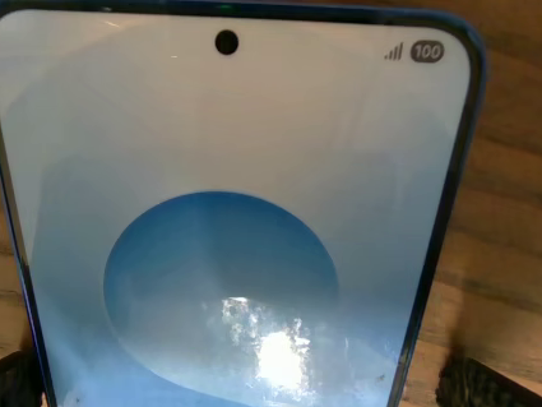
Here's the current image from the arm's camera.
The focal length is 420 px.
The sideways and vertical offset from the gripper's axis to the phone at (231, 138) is 0.0 inches to the left and 2.2 inches up.
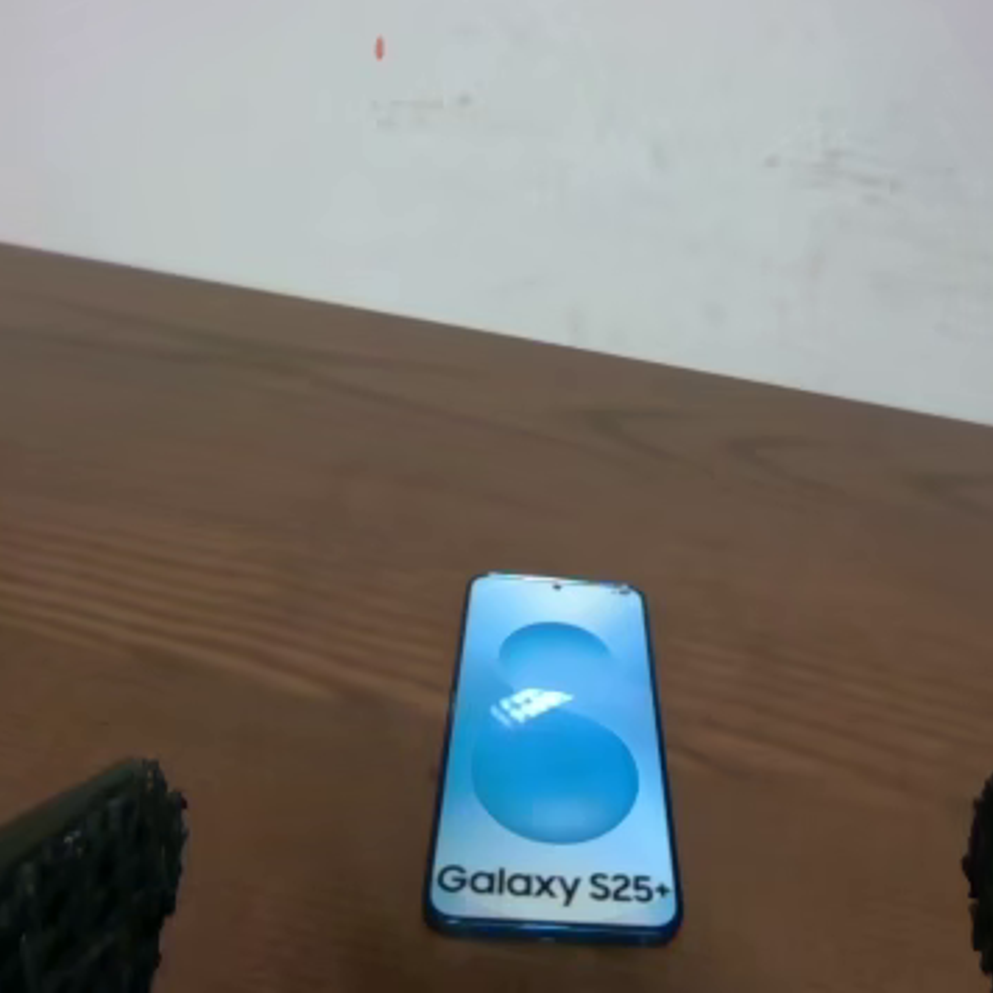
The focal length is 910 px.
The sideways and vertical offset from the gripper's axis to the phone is 0.3 inches to the left and 5.7 inches down.
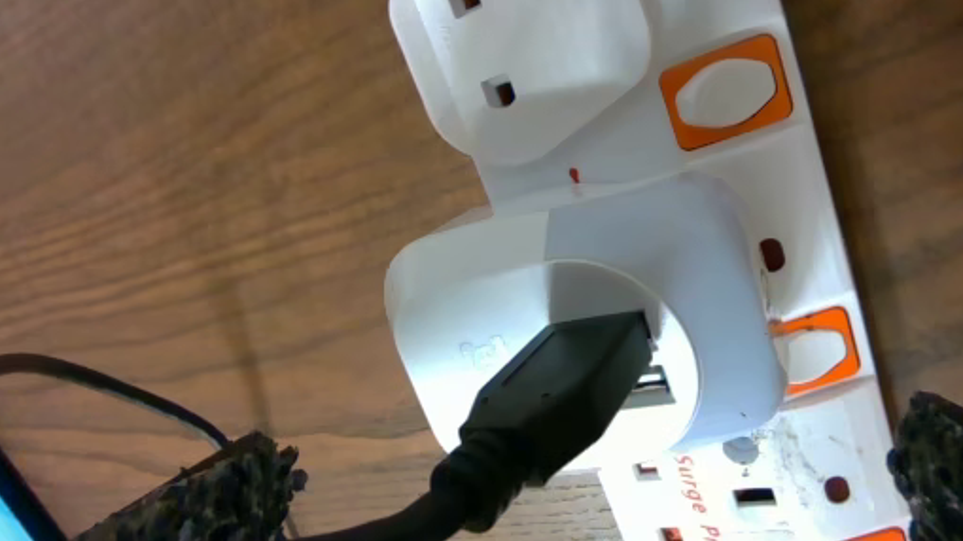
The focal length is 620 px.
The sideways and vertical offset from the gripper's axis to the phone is 10.7 inches to the left and 7.2 inches down.
